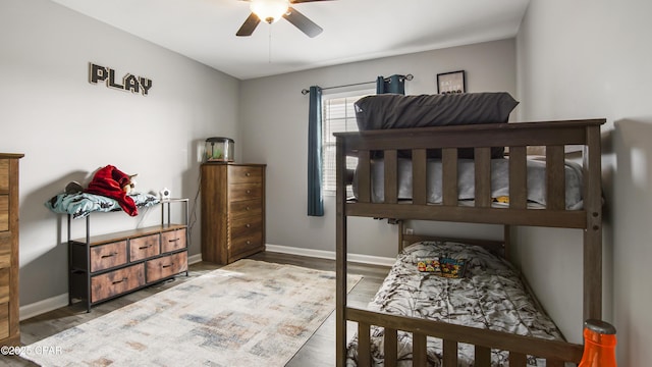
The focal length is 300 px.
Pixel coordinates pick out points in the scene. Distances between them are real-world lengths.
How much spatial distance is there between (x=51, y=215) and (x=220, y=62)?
248cm

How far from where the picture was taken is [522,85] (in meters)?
2.90

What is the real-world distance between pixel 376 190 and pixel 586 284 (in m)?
0.77

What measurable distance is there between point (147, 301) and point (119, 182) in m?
1.10

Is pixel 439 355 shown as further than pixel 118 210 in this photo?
No

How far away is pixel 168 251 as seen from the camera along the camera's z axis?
3.08 meters

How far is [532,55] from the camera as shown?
8.02 feet

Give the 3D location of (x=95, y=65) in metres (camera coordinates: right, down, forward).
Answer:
(-2.14, -1.09, 2.79)

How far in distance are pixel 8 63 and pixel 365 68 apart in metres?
3.33

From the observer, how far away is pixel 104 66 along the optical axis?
9.44ft

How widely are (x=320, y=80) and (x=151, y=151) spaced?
2259mm

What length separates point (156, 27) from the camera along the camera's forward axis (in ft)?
9.73

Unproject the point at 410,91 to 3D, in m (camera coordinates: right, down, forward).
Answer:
(1.01, -1.11, 3.63)

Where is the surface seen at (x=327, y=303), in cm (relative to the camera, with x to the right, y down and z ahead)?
(1, 103, 260)

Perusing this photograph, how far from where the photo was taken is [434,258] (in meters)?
2.58

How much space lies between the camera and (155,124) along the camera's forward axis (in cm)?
337

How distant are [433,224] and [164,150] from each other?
3200 millimetres

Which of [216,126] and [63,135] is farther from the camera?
[216,126]

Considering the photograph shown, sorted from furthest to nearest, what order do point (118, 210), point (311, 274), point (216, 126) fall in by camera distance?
point (216, 126) → point (311, 274) → point (118, 210)

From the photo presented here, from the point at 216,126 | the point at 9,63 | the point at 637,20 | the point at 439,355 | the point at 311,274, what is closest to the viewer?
the point at 637,20

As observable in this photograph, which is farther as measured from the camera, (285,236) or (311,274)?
(285,236)

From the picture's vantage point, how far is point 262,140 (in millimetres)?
4477

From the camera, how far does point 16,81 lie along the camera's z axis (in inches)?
91.1
